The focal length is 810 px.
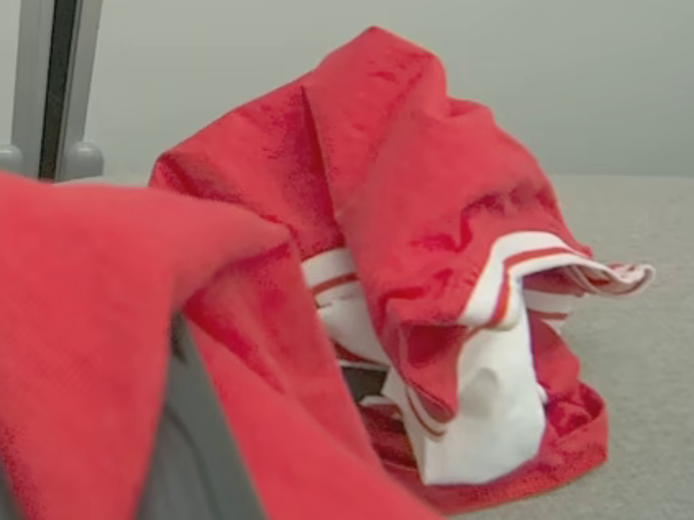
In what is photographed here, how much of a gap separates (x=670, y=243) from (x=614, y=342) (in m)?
0.138

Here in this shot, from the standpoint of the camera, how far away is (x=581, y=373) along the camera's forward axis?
1.275 ft

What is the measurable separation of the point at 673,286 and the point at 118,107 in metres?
0.487

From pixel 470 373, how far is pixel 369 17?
619 mm

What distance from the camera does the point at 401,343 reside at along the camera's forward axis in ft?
0.819

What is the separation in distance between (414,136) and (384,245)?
0.053 metres

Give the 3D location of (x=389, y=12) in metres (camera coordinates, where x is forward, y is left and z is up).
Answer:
(0.832, -0.042, 0.248)

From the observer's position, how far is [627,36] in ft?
3.330

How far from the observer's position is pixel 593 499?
0.325m

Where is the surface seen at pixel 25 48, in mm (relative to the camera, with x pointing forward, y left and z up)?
(665, 279, 189)

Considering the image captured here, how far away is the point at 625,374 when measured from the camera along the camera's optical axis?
39.5 centimetres

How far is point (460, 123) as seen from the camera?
0.988ft

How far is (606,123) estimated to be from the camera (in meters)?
1.084

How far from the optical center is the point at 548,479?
325 mm

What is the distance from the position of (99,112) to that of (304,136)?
45.3cm

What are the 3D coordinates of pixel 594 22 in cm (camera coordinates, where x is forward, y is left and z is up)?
(97.8, -26.4, 26.5)

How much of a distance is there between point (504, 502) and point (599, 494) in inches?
1.45

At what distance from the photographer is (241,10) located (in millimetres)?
754
